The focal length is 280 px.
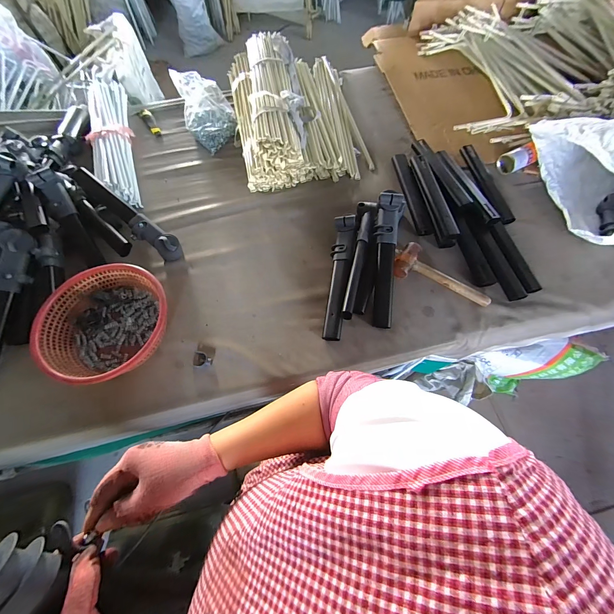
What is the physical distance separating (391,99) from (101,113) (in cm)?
111.7

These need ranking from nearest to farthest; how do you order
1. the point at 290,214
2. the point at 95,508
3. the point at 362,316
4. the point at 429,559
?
1. the point at 429,559
2. the point at 95,508
3. the point at 362,316
4. the point at 290,214

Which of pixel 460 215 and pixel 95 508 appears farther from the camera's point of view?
pixel 460 215

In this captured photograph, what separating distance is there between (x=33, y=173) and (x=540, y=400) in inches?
85.97

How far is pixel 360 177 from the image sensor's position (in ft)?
3.234

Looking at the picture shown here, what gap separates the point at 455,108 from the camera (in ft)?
3.527

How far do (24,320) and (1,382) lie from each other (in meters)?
0.158

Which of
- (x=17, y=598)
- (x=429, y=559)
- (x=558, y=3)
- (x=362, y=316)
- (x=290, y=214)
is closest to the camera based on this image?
(x=429, y=559)

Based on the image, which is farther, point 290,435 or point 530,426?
point 530,426

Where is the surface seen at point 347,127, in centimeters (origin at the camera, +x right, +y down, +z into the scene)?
(15.2, -67.7, 106.6)

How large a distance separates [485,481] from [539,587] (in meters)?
0.041

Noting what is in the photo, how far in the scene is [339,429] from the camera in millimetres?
289

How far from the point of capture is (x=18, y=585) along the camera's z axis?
0.246 meters

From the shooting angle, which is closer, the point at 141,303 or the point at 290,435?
the point at 290,435

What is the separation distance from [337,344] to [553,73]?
1.398m

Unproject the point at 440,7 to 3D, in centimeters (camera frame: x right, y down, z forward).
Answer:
(60.8, -136.9, 129.2)

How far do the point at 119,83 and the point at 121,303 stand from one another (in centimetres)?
107.9

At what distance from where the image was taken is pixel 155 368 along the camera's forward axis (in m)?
0.713

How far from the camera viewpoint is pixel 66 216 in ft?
2.655

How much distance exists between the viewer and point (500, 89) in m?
1.061

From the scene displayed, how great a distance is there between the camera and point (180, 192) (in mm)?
972

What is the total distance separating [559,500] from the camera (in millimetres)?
186

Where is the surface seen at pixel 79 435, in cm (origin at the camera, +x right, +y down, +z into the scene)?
(-52.9, 29.9, 65.8)
